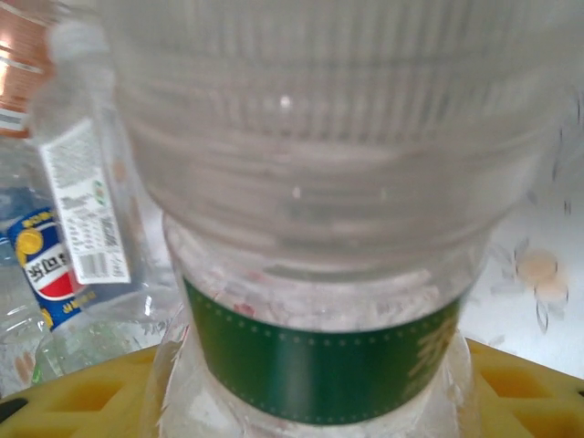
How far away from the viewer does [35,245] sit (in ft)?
0.764

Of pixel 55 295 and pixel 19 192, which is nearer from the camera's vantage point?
pixel 55 295

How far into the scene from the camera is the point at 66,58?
0.193 m

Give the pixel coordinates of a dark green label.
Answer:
(319, 365)

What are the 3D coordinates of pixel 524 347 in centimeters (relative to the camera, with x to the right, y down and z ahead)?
(8.7, 4.8, 13.3)

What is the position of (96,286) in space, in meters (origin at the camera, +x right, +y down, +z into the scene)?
(-0.127, 0.043, 0.226)

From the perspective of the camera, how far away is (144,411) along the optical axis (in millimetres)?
67

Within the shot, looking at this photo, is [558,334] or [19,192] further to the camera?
[19,192]

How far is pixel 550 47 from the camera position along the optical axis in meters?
0.110

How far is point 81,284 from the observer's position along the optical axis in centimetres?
22.5

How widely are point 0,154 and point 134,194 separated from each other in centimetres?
16.9

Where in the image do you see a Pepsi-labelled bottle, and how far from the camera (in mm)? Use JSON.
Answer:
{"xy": [51, 274], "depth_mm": 229}

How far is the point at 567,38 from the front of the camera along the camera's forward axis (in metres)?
0.108

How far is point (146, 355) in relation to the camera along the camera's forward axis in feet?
0.268

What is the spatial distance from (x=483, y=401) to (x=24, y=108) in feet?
1.013

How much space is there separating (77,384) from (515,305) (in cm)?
14.0

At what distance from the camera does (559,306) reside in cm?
12.4

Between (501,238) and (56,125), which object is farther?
(56,125)

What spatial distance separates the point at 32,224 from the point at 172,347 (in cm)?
21.1
